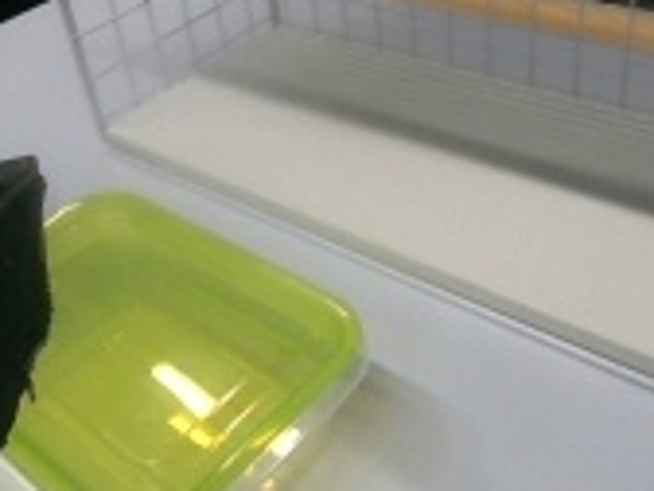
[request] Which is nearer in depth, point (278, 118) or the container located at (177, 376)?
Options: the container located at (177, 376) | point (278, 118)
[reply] the container located at (177, 376)
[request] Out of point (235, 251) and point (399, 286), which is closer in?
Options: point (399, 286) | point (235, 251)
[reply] point (235, 251)
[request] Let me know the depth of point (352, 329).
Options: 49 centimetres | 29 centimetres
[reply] 29 centimetres
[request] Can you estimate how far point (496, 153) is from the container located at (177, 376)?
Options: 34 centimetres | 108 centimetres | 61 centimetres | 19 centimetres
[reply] 19 centimetres
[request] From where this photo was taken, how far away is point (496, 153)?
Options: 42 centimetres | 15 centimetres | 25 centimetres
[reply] 42 centimetres
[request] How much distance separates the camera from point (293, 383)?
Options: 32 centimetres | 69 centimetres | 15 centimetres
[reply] 32 centimetres
